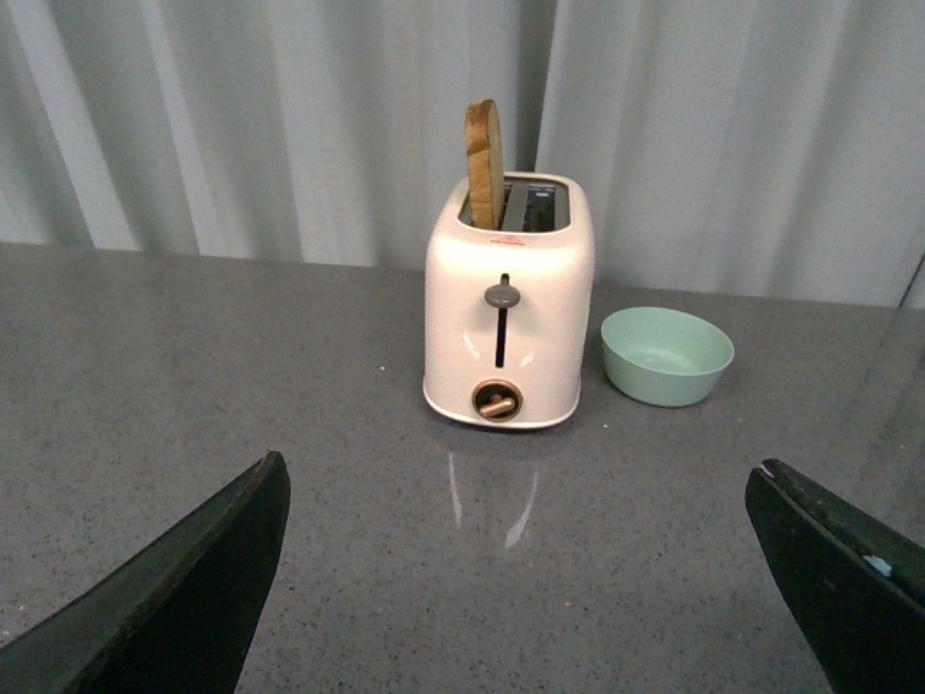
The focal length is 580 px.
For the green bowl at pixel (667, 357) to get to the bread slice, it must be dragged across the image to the left.
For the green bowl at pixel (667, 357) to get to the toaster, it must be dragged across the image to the left.
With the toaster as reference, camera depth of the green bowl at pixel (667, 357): farther.
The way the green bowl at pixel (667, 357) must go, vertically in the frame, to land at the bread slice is up.
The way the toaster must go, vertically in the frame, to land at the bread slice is up.
